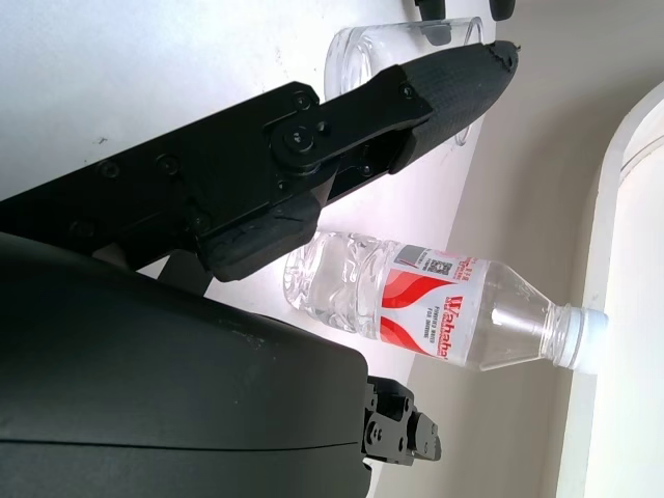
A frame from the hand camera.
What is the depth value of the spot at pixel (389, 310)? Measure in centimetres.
The depth of the spot at pixel (389, 310) is 21.6 centimetres.
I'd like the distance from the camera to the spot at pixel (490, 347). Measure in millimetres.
The z-distance from the camera to the spot at pixel (490, 347) is 202 millimetres.
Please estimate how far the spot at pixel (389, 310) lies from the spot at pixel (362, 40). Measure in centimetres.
A straight line from the spot at pixel (389, 310) to the spot at pixel (362, 40) would be 16.1 centimetres long.
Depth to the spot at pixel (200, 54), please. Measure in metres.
The spot at pixel (200, 54) lies at roughly 0.160 metres from the camera.
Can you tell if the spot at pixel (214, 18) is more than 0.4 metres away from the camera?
No
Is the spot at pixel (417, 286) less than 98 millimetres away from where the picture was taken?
No
